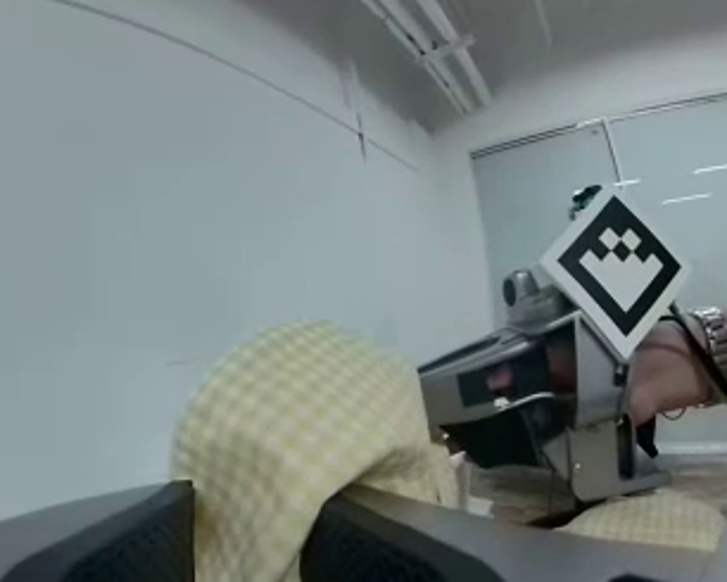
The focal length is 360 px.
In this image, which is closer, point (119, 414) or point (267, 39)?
point (119, 414)

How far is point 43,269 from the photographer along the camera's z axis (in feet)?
1.885

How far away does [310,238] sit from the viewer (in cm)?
143.1

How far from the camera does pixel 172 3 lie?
37.88 inches

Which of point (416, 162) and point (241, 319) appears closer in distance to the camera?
point (241, 319)

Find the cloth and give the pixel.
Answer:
(283, 419)

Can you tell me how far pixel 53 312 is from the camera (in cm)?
58.5

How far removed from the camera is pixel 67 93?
63.7cm

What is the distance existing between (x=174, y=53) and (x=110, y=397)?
3.591ft

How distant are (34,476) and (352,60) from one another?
2.511 metres

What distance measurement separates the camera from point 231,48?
3.890ft

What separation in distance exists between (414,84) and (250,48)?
2.059m

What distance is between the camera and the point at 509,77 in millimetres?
2712

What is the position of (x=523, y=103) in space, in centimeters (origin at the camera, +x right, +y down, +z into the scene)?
(128.9, -141.5, 268.4)

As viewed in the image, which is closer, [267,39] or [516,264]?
[267,39]

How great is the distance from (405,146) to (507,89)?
3.470ft

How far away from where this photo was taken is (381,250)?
77.13 inches

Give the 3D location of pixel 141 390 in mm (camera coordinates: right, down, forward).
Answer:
(-544, 254, 755)
